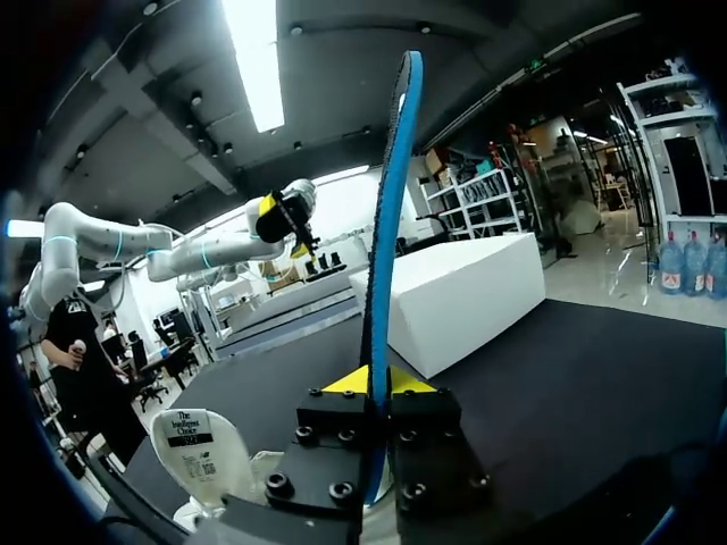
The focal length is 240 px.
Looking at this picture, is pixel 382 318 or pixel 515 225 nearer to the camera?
pixel 382 318

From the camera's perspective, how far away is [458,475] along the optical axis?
4.9 centimetres

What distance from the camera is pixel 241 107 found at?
2.166m

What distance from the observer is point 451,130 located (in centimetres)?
376.5

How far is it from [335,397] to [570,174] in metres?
5.591

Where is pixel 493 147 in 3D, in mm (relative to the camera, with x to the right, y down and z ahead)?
(1475, -1729, 2515)

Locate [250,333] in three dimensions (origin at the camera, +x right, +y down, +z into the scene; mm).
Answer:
(-666, 276, 1074)

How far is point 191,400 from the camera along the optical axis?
1.488ft

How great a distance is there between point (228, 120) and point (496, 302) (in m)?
3.805

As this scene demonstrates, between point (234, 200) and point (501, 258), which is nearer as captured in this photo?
point (501, 258)

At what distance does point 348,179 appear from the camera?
4.697m

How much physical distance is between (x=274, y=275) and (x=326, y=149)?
2814 millimetres

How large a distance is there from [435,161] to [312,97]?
2651 mm

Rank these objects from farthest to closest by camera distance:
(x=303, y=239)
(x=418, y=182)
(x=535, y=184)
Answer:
1. (x=418, y=182)
2. (x=535, y=184)
3. (x=303, y=239)

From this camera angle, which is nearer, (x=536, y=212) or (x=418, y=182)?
(x=536, y=212)

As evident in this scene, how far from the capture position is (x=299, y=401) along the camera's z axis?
0.372 metres

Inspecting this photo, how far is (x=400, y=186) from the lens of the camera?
0.272 ft

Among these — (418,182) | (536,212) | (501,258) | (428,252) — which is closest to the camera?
(501,258)

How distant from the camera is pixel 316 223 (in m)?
4.552

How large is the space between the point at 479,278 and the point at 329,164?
4967 mm

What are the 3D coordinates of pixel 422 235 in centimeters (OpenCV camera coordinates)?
(64.8, -68.4, 364.6)

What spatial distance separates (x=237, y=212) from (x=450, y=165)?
13.358ft

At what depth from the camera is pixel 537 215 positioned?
103.64 inches
